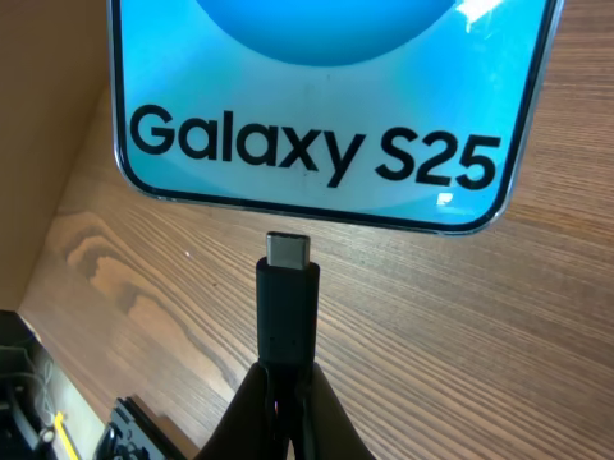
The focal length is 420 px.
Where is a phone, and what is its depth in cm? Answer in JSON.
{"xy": [320, 109], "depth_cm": 6.7}
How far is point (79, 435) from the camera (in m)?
2.12
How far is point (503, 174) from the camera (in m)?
0.07
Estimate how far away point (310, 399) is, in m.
0.07
